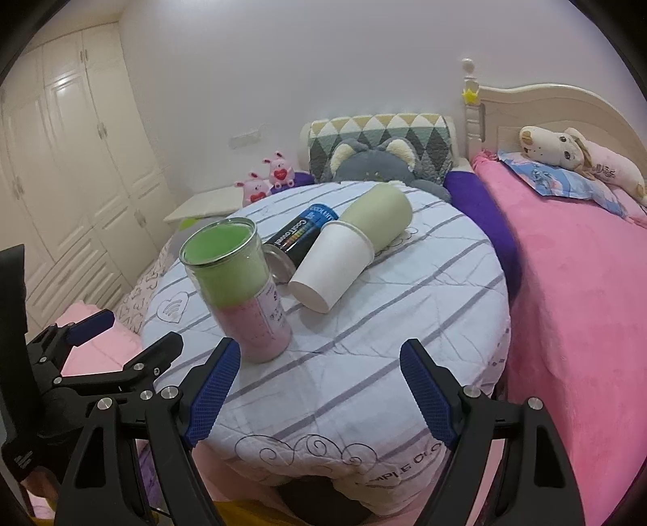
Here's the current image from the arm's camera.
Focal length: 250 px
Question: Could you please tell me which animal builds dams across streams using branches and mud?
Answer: The beaver

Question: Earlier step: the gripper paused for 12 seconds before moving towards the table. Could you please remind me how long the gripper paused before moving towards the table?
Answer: The gripper paused for 12 seconds.

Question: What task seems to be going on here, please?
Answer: Possibly picking up or sorting cups

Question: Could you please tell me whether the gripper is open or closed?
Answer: The gripper is open, with its blue-padded jaws apart.

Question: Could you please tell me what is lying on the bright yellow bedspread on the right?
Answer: The bedspread on the right is pink rather than yellow, and a pillow and a plush toy are lying on it.

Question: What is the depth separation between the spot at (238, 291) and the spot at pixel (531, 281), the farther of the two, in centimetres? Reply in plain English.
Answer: The range offset of the spot at pixel (531, 281) beyond the spot at (238, 291) is 25.5 cm.

